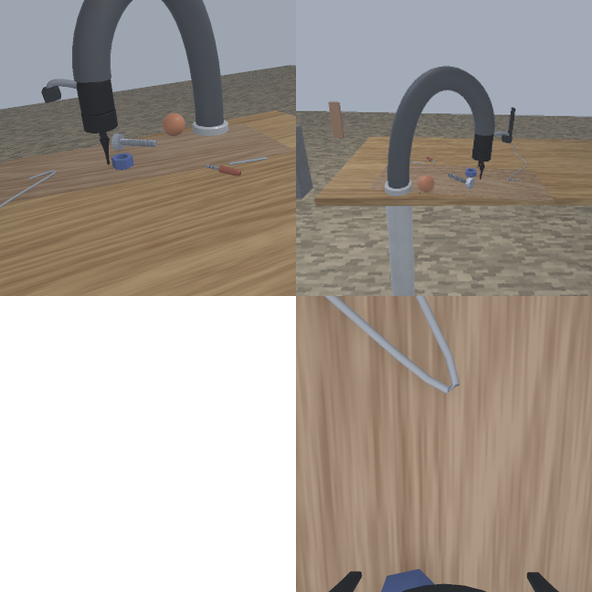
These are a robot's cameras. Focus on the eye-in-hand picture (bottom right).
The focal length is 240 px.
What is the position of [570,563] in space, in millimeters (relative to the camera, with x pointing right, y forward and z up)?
(86, 154, -81)

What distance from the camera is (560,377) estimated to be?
0.148 m

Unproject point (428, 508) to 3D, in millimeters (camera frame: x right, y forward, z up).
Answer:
(-10, 150, -41)

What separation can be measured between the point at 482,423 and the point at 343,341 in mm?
93

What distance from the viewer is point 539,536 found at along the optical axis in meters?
0.153

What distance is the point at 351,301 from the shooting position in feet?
0.468

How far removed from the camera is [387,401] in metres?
0.146

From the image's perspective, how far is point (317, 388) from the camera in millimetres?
145

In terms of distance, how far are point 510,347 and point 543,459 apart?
7.0cm

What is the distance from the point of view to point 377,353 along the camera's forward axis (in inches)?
5.68

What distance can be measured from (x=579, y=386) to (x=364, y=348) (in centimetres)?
12.9

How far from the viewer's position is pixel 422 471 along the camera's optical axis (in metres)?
0.148

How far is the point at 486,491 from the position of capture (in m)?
0.150

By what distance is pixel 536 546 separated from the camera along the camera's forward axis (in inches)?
6.02

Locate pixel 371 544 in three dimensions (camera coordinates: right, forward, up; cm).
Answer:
(-4.7, 15.0, -6.5)
